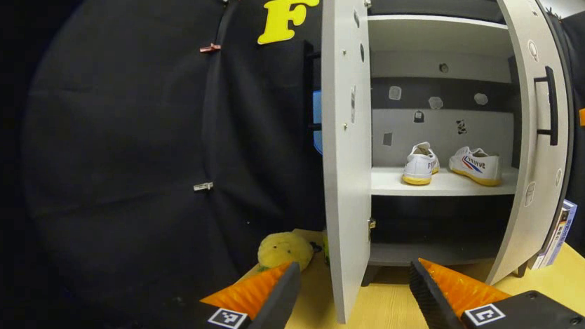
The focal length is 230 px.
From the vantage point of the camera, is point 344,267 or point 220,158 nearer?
point 344,267

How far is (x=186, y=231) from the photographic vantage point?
0.848 m

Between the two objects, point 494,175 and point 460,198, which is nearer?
point 494,175

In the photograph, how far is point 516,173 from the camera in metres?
0.389

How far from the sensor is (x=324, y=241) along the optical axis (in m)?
0.720

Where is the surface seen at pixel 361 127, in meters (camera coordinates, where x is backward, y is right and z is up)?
(-0.325, 0.104, 0.065)

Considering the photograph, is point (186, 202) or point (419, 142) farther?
point (186, 202)

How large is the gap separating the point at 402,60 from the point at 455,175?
460mm

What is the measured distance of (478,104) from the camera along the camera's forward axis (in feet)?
1.665

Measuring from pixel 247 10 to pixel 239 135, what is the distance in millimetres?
741

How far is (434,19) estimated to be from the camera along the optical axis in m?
0.342

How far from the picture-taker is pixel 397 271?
0.531m

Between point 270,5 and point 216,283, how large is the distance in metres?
1.529

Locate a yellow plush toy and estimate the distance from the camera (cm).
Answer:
[284,250], 59.9 cm

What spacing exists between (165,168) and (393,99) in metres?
0.883

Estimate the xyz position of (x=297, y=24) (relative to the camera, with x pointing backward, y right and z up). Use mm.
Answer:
(-792, -26, 672)

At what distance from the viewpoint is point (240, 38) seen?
2.976 ft

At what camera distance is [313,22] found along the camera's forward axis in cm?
76.7
